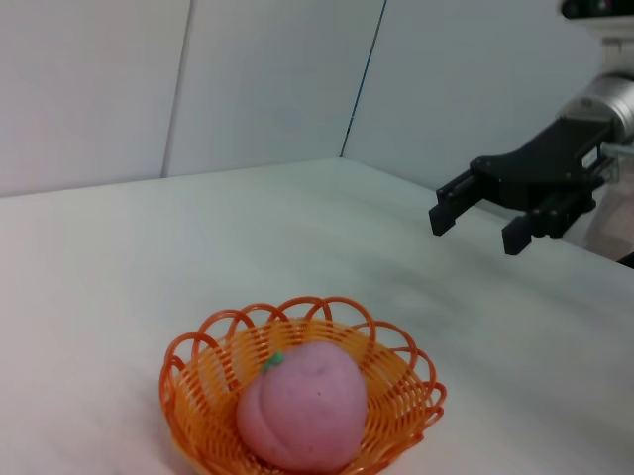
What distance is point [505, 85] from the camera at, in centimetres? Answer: 78.8
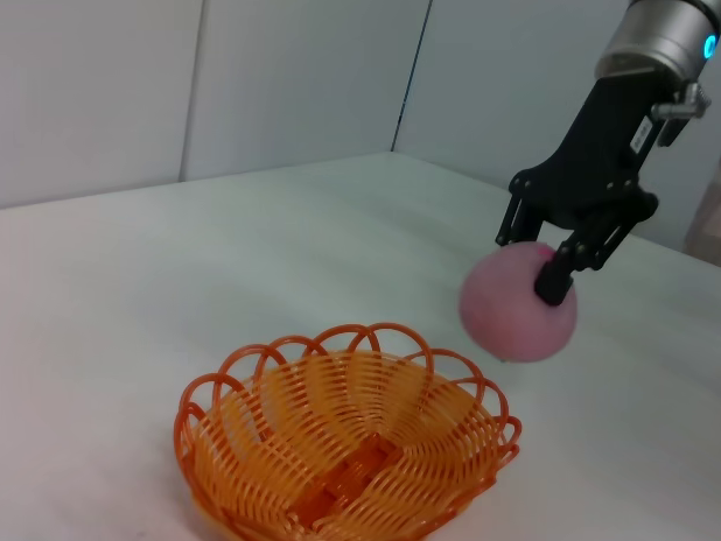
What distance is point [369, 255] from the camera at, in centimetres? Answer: 55.6
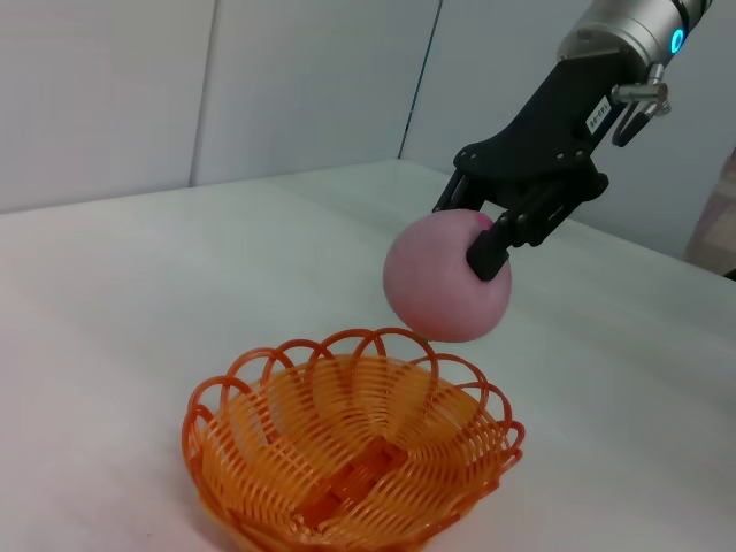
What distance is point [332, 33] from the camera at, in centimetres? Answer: 67.6
